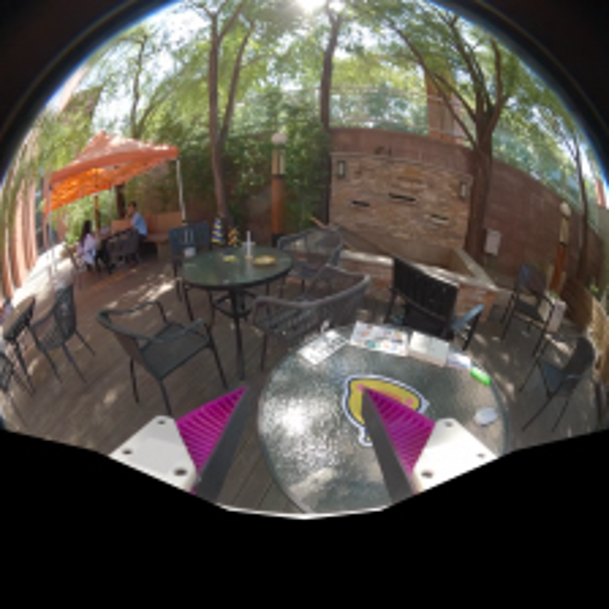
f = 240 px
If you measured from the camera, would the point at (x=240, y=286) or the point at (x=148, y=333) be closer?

the point at (x=240, y=286)

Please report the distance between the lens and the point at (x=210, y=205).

4.14m

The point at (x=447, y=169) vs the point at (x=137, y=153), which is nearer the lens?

the point at (x=137, y=153)

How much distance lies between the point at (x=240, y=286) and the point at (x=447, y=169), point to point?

4.06m

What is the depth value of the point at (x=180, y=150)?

3.53m

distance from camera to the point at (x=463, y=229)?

3.41m

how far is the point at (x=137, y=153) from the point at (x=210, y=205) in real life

1.95m

